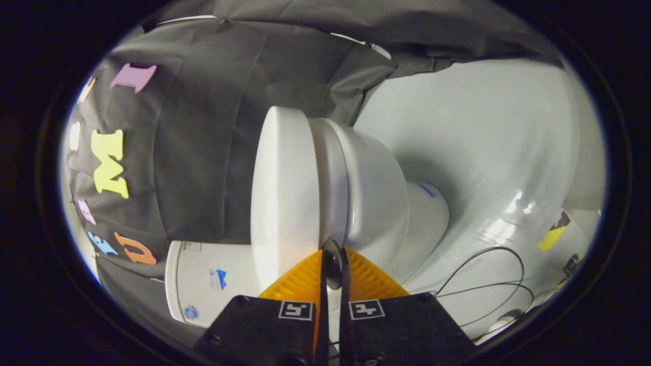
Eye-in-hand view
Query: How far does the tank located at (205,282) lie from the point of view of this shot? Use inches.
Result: about 13 in
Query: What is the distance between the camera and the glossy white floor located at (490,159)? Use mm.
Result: about 297 mm
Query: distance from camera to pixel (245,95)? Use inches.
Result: about 29 in
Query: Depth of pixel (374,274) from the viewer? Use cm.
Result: about 10 cm
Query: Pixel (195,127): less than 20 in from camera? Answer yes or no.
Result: no
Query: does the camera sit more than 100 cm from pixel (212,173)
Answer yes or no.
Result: no
